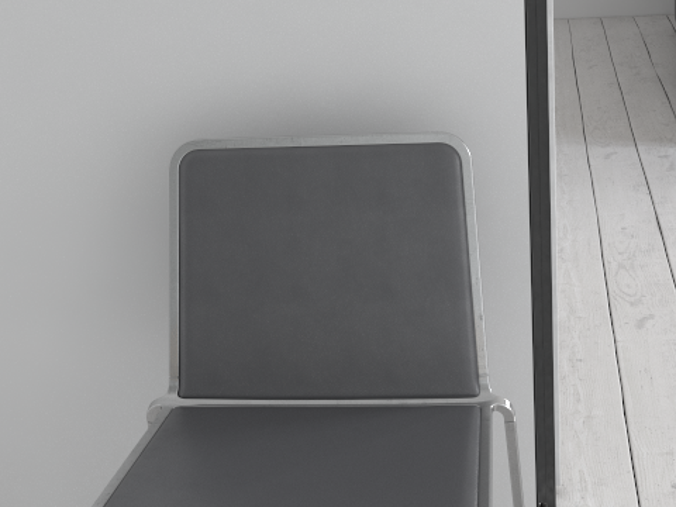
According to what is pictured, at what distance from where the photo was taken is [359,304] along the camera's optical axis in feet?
5.66

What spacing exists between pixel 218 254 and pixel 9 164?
0.39 metres

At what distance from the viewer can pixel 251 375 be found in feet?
5.78

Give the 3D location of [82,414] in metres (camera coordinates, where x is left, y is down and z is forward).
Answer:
(0.41, 0.26, 2.05)

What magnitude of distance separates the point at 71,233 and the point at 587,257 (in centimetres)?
180

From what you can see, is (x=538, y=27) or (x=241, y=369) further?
(x=538, y=27)

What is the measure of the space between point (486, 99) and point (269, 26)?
33cm

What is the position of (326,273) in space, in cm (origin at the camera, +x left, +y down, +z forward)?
(2, 3, 173)

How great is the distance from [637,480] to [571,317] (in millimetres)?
753

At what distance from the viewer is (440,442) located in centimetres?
160

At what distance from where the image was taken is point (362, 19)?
1.75 metres

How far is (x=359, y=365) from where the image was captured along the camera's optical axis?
173 cm

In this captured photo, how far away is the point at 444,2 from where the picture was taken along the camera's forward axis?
1727 millimetres

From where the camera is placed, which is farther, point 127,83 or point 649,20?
point 649,20

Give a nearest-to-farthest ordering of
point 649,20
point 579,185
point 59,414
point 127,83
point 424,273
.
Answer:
point 424,273 → point 127,83 → point 59,414 → point 579,185 → point 649,20

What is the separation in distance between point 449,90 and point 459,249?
0.79 feet

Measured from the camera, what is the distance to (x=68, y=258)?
1954 millimetres

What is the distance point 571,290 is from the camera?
3.16 metres

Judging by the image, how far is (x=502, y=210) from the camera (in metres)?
1.82

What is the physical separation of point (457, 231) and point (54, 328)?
70 centimetres

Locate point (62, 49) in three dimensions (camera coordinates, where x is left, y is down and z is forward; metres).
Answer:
(0.40, -0.30, 1.83)

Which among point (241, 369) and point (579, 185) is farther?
point (579, 185)

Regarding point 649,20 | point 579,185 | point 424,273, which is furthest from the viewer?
point 649,20
